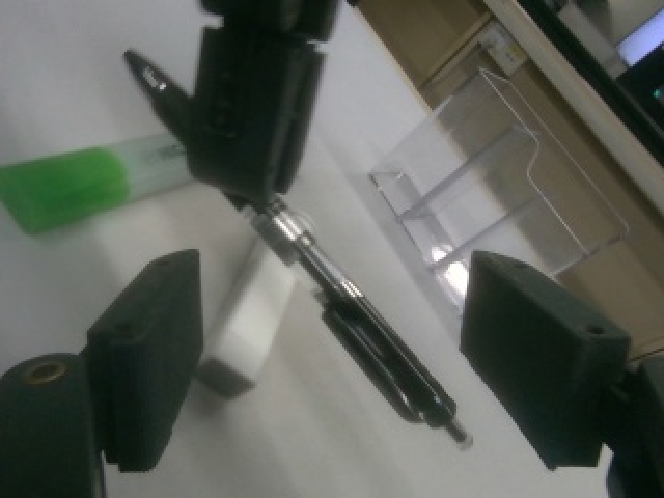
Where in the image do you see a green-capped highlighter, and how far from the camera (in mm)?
[75, 181], 153 mm

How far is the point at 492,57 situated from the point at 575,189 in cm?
134.6

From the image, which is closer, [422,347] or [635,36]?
[422,347]

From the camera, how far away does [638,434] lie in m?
0.065

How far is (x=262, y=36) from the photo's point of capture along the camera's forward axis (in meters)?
0.097

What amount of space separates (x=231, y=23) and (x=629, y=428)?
0.329 feet

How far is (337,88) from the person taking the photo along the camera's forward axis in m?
0.393

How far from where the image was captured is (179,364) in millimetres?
78

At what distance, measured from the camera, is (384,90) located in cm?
46.6

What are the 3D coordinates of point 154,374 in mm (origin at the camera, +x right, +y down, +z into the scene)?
(-27, 19, 66)

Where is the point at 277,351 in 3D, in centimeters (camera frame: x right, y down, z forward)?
(-2.4, 4.4, 19.0)

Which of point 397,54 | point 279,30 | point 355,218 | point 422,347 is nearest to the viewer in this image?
point 279,30

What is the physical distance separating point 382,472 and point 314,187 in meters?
0.163

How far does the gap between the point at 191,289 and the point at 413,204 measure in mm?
248

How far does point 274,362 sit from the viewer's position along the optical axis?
7.34 inches

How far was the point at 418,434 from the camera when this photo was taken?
8.58 inches

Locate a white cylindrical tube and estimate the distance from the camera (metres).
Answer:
[254,312], 0.166 metres

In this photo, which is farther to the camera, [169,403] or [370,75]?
[370,75]

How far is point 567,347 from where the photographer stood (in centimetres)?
7.2
